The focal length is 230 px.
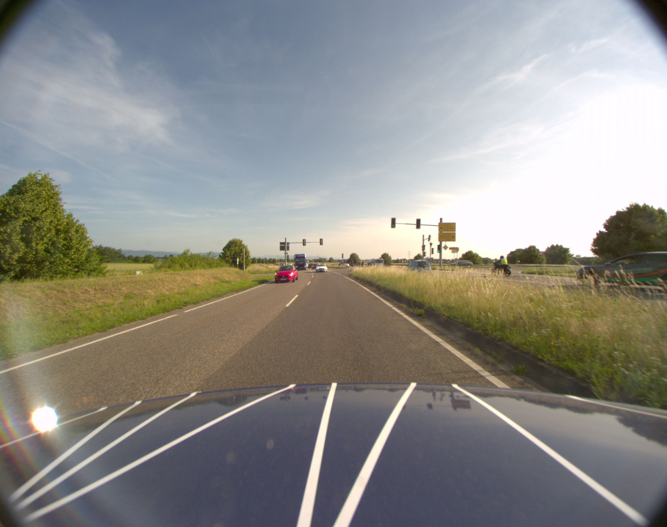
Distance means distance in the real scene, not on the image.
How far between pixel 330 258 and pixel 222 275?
201 ft

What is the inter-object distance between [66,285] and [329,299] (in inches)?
385

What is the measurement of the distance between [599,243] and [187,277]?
40788 mm

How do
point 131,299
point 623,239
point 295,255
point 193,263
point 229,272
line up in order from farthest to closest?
point 295,255, point 623,239, point 229,272, point 193,263, point 131,299

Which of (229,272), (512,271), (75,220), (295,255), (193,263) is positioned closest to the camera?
(75,220)

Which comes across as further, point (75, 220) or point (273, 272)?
point (273, 272)

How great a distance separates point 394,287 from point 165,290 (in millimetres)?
10903

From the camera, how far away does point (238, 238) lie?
1869 inches

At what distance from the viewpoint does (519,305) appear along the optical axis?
6.07 metres

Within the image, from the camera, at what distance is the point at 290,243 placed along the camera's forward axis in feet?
164

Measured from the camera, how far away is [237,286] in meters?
16.8

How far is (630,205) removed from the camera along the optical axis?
1032 inches

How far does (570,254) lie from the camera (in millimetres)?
74605

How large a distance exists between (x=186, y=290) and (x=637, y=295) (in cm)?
1992

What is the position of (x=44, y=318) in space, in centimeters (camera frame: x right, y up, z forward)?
(-772, -138, 621)

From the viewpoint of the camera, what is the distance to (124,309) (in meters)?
8.19

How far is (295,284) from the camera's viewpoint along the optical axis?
1943 centimetres

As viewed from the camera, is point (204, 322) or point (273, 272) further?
point (273, 272)

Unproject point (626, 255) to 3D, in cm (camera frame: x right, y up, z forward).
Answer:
(3100, 109, 2489)

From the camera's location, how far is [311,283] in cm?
1969

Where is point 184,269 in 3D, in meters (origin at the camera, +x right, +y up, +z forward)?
(-11.34, -0.23, 17.64)

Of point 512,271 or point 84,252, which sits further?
point 512,271

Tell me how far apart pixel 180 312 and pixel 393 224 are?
28.9m
